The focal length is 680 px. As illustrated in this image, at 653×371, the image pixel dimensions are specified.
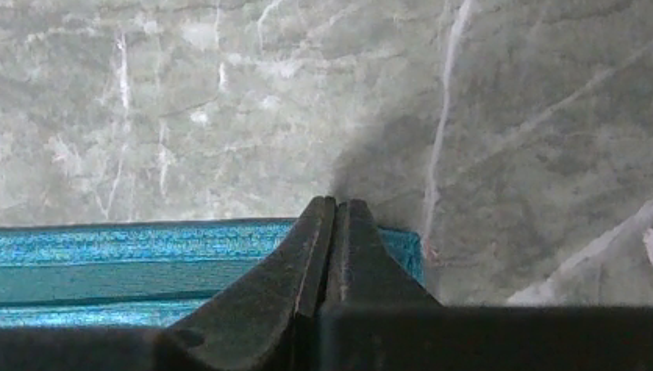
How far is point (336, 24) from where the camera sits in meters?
0.145

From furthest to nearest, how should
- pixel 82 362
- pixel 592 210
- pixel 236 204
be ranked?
pixel 236 204 → pixel 592 210 → pixel 82 362

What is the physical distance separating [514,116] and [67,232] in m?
0.113

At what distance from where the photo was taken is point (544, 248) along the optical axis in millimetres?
147

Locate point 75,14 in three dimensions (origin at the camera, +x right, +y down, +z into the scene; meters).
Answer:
(-0.059, -0.040, 0.160)

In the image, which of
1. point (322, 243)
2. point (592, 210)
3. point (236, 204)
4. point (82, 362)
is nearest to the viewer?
point (82, 362)

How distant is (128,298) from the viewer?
0.579 feet

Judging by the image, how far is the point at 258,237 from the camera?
16.3cm

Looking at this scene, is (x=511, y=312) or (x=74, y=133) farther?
(x=74, y=133)

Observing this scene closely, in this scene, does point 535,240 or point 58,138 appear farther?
point 58,138

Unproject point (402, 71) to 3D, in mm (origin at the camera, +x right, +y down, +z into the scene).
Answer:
(16, -25, 144)

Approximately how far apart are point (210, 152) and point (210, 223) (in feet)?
0.057

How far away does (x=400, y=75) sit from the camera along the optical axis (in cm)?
14.4

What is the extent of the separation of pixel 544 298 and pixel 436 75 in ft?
0.179

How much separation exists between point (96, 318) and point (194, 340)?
0.115 m

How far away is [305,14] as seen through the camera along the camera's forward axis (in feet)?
0.479

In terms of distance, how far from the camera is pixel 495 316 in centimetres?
3.5

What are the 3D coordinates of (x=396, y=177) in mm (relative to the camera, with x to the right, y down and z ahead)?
(16, -2, 151)

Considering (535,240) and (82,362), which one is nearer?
(82,362)

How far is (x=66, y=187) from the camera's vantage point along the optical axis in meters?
0.173

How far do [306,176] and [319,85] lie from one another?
0.021 meters

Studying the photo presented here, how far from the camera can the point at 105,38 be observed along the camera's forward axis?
0.522 feet

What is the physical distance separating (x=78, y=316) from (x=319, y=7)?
0.102m
